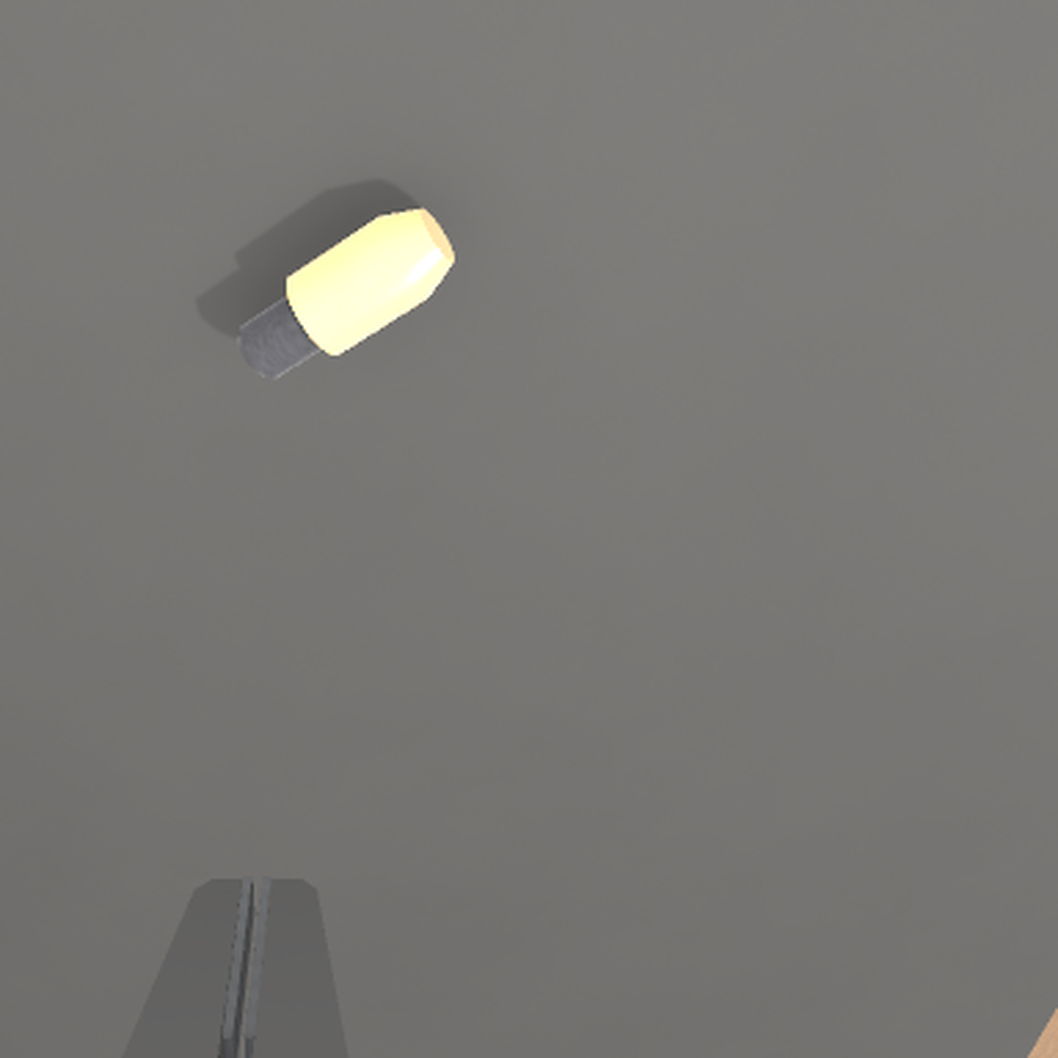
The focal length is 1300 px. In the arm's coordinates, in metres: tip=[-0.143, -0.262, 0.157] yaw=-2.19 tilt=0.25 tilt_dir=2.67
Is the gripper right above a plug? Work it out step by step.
Plug: at (348, 293)
Spot straight below the gripper: (285, 139)
Gap right in the image ≈ 0.010 m
Gap up in the image ≈ -0.020 m
Image right, in the arm's axes = (cos(yaw), sin(yaw)) = (cos(-2.19), sin(-2.19)) = (-0.580, -0.814)
Image up, in the arm's axes = (-sin(yaw), cos(yaw)) = (0.814, -0.580)
Move = gap right · image right + gap up · image up = 0.010 · (-0.580, -0.814) + (-0.020) · (0.814, -0.580) = (-0.022, 0.003) m
Goal = tip + move = (-0.143, -0.262) + (-0.022, 0.003) = (-0.165, -0.259) m
Length of the move = √((-0.022)² + 0.003²) = 0.022 m
Lined up (within 0.02 m)? 0.022 ≥ 0.02, so no
